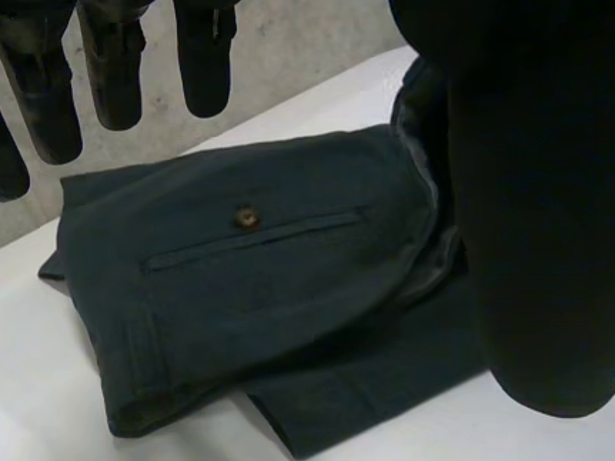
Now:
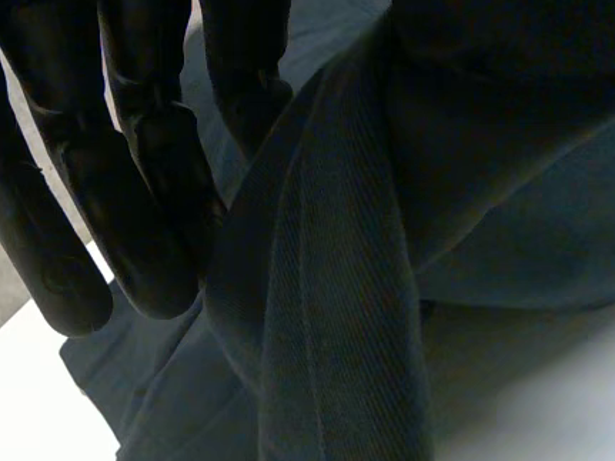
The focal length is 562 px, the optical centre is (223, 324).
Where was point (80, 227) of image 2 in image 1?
[150, 151]
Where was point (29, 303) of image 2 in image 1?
hidden
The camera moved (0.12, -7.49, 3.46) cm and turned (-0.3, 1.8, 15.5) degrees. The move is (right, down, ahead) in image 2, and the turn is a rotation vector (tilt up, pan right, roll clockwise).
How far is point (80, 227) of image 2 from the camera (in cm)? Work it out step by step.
In image 1: (150, 151)
Lens distortion: small
Corrected for the turn = (150, 151) rotated by (0.3, -1.8, -15.5) degrees = (88, 175)
Shift in y = 175 − 227 = -52 px
Pixels from centre = 175 − 324 = -149 px
Depth = (focal length × move down − pixels from centre × move ahead) / shift = (562 × (-7.49) − (-149) × 3.46) / (-52) = (-4209.38 − (-515.54)) / (-52) = -3693.84 / (-52) = 71.0 cm
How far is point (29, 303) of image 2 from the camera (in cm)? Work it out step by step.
In image 1: hidden, so can't triangulate
Estimated depth ≈ 67.2 cm
